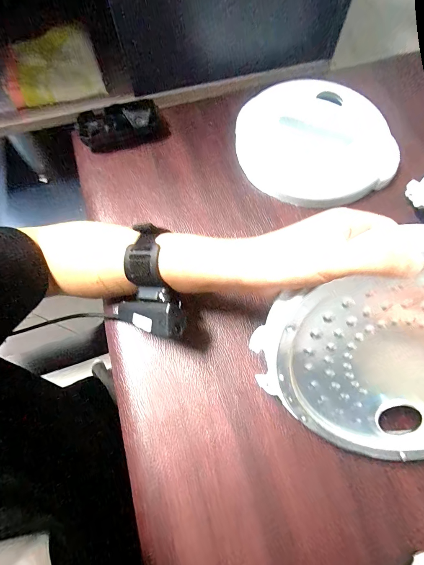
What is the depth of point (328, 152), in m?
0.371
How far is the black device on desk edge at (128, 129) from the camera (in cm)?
40.1
